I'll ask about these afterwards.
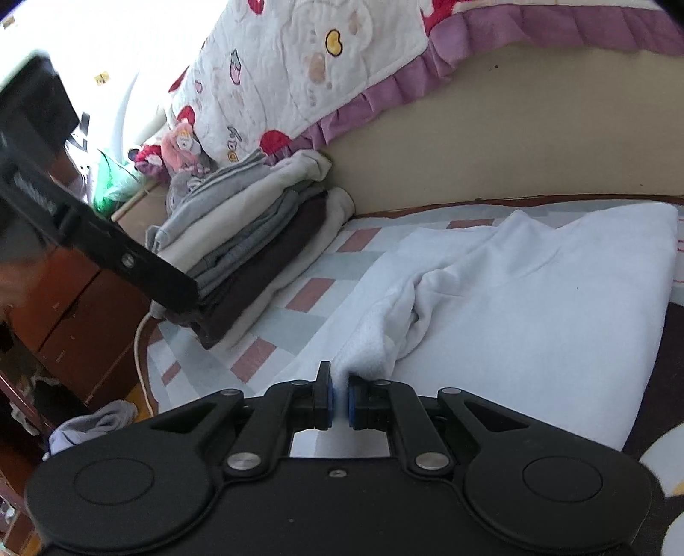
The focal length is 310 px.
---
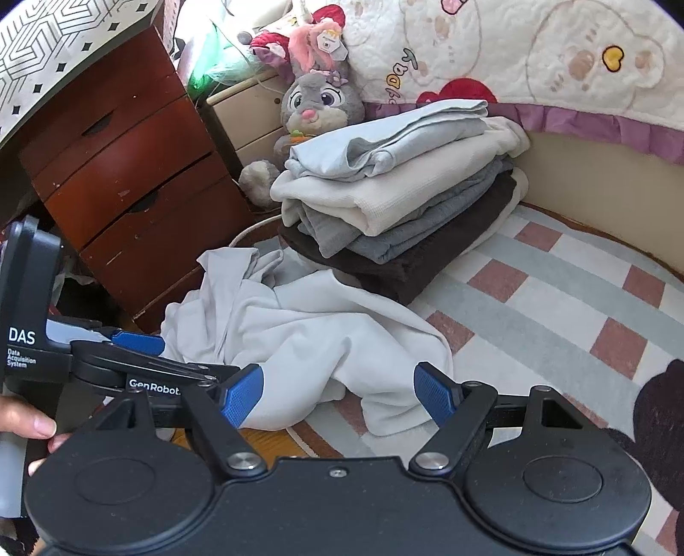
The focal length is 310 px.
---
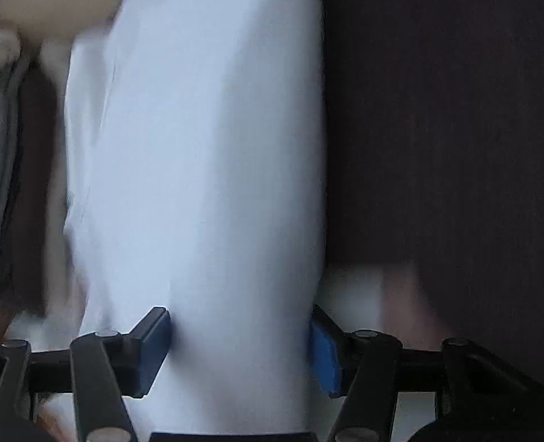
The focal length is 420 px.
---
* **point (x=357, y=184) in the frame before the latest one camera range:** 33.6 cm
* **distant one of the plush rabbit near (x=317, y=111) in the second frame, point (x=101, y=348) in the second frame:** The plush rabbit near (x=317, y=111) in the second frame
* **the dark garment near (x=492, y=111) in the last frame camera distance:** 10.0 cm
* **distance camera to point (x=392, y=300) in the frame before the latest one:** 38.1 cm
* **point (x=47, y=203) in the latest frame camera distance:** 46.0 cm
